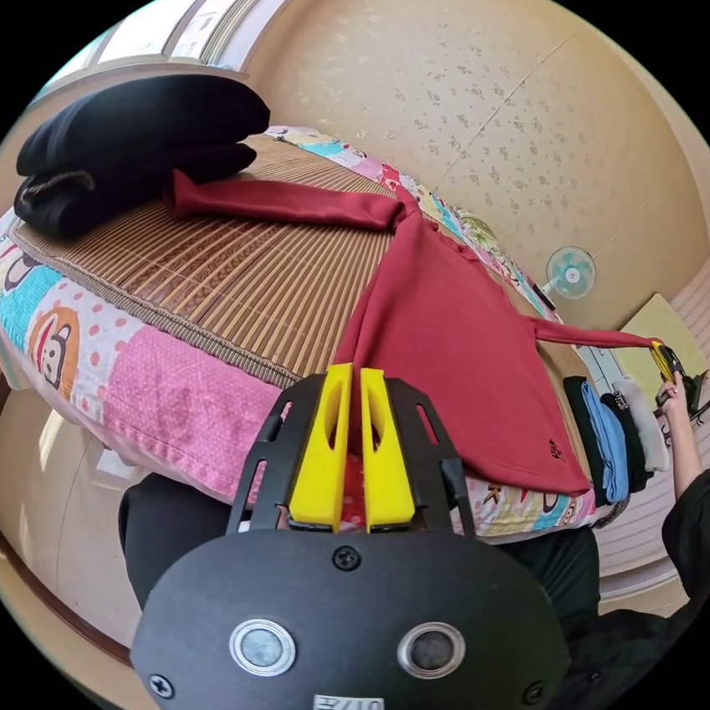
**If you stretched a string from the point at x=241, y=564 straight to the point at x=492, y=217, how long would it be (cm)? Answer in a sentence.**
From the point at x=241, y=564 to the point at x=492, y=217 it is 212.5 centimeters.

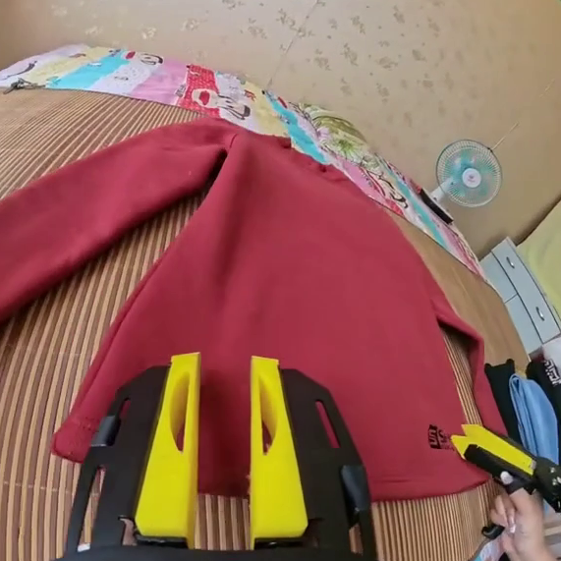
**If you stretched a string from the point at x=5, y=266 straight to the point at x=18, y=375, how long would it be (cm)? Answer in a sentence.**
From the point at x=5, y=266 to the point at x=18, y=375 it is 10.3 centimeters.

